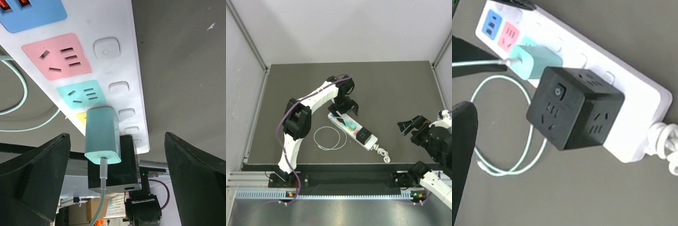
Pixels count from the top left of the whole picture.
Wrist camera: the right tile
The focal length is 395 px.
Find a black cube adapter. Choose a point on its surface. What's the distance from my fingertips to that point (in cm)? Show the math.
Where the fingertips would meet: pixel (593, 109), depth ~ 14.9 cm
Black cube adapter: pixel (573, 107), depth ~ 34.7 cm
Forward = object depth - fingertip depth = 34.7 - 14.9 = 19.8 cm
Right of the fingertips ~ -2.2 cm
Down from the fingertips ~ 2.6 cm
Straight-line distance = sqrt(forward**2 + right**2 + down**2) = sqrt(19.8**2 + (-2.2)**2 + 2.6**2) = 20.1 cm
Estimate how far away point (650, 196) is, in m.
0.390
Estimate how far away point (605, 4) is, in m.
0.451
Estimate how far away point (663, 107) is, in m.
0.376
